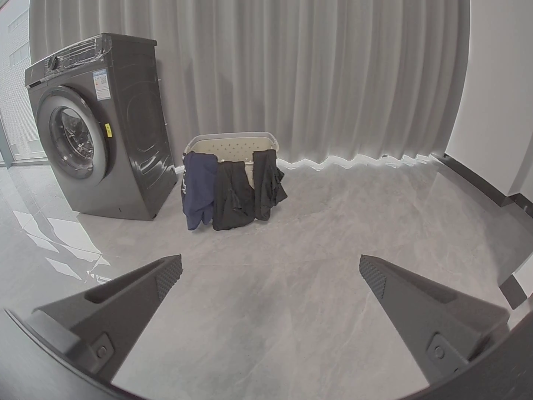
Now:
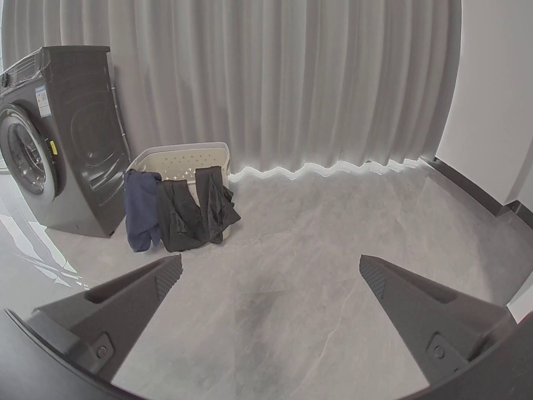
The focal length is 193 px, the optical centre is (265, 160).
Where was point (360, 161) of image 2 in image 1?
[377, 155]
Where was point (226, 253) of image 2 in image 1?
[270, 230]
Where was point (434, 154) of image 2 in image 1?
[444, 151]
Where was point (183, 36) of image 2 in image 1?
[225, 36]
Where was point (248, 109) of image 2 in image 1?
[282, 105]
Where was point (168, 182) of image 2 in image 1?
[227, 162]
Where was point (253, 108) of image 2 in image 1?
[286, 104]
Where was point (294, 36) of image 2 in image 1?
[324, 41]
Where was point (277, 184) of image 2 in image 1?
[305, 173]
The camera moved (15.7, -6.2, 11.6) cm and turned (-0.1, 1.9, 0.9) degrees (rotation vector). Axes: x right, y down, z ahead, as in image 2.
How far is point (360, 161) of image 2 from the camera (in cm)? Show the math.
Same point in image 1: (377, 155)
Lens distortion: too large to triangulate
Depth by eye ≈ 127.6 cm
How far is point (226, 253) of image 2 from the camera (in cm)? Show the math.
Same point in image 1: (270, 230)
Lens distortion: too large to triangulate
Depth by eye ≈ 72.3 cm
